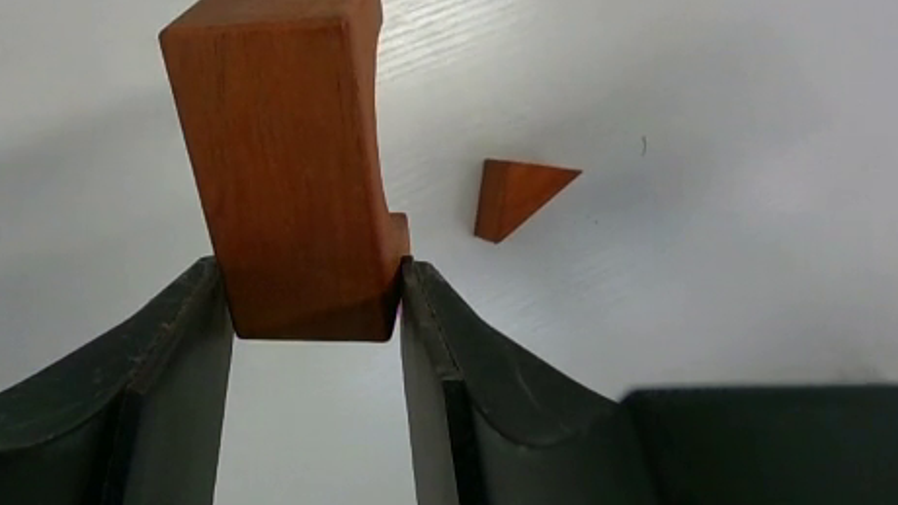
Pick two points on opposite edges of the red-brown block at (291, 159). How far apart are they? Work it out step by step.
Real span ~ 3.0 cm
Endpoints: (193, 170), (378, 150)
Apparent span = sqrt((378 - 193)**2 + (170 - 150)**2) = 186 px
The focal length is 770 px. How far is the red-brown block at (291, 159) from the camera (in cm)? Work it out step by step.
Distance = focal length * real span / apparent span = 770 * 3.0 / 186 = 12.4 cm
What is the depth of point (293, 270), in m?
0.133
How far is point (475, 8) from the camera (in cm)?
39.3
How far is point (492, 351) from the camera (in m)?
0.095
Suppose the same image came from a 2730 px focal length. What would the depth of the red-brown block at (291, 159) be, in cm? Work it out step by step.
Distance = focal length * real span / apparent span = 2730 * 3.0 / 186 = 44.0 cm
